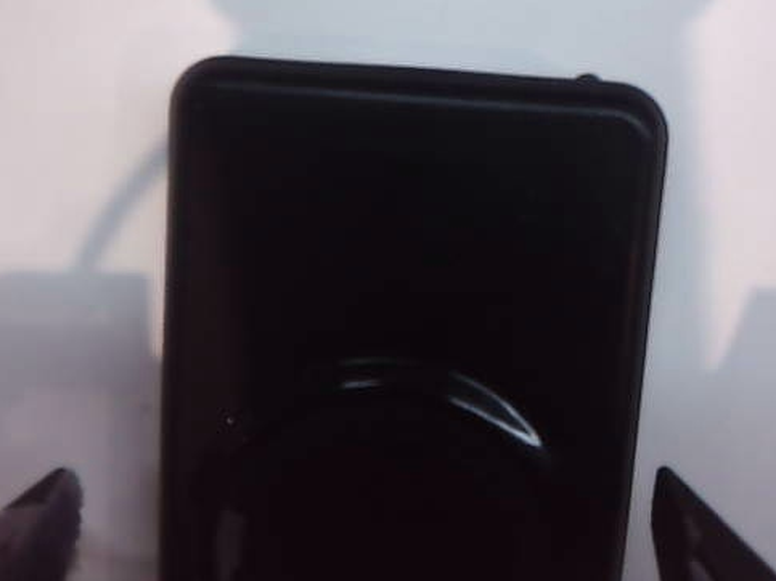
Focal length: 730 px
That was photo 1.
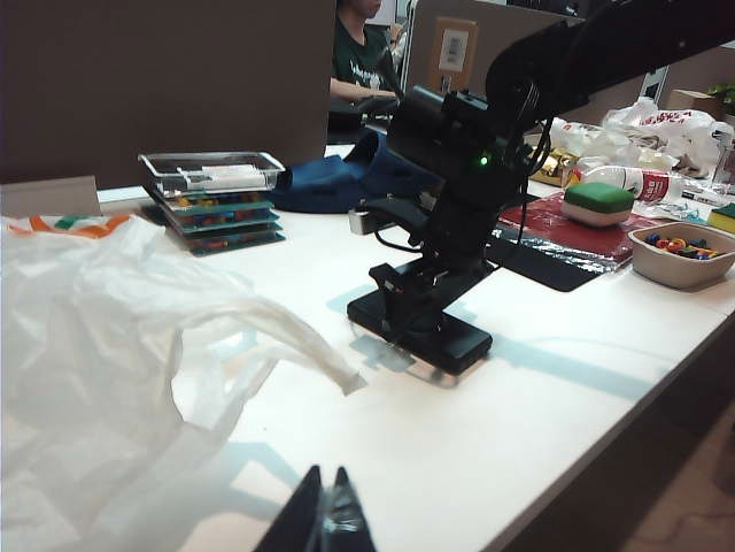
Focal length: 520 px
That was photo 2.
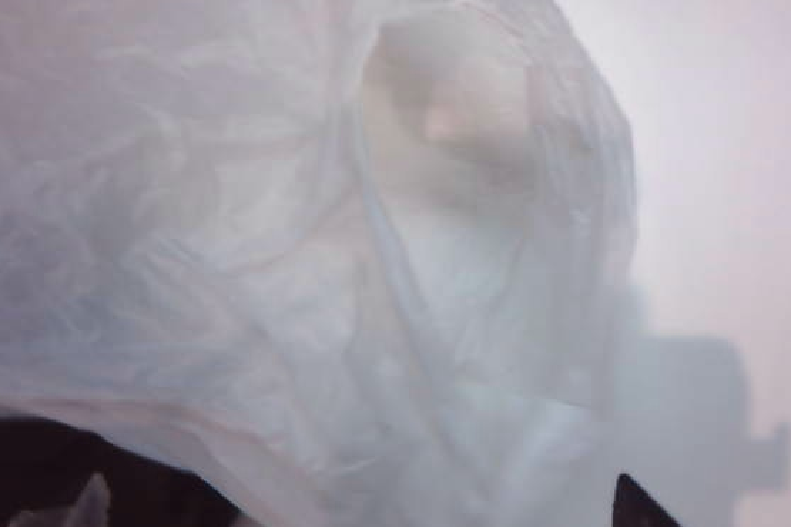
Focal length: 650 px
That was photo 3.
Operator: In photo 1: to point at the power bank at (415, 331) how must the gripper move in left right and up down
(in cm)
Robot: right by 0.6, then up by 1.4
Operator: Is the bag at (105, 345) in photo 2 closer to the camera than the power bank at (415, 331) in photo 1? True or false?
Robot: False
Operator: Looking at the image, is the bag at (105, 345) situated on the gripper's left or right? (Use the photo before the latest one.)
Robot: left
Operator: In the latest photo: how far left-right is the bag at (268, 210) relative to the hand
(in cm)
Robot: left by 4.4
